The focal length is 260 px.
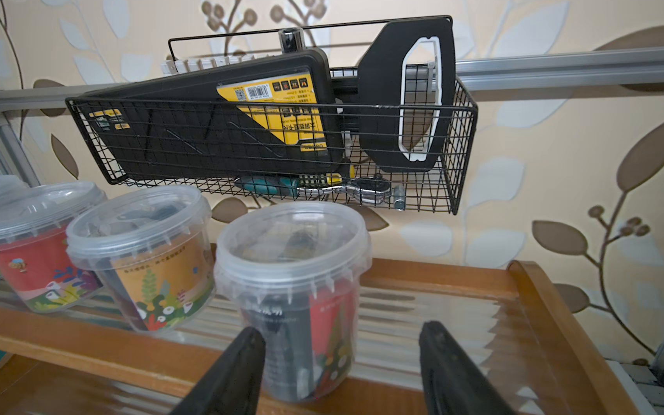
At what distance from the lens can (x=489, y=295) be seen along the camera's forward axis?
0.166m

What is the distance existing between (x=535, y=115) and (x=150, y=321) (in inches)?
16.69

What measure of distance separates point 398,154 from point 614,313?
1.417 feet

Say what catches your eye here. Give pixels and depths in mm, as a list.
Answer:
- seed container [293, 295]: 99 mm

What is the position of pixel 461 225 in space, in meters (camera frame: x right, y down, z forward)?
(0.200, 0.025, 0.399)

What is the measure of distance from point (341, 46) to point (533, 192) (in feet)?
1.045

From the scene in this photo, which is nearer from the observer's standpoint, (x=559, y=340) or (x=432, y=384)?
(x=432, y=384)

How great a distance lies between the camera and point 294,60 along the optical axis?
178mm

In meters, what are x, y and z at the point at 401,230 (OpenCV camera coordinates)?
(0.114, 0.034, 0.427)

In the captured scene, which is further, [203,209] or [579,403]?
[203,209]

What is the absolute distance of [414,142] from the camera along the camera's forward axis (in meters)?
0.255

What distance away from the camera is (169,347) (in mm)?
150

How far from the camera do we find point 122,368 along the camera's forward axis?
142 mm

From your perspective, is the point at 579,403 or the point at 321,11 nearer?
the point at 579,403

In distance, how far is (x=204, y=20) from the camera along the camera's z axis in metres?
0.358

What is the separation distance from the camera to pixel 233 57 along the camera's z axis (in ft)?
1.194

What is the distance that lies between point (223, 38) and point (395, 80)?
279mm

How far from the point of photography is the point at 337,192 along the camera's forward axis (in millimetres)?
244
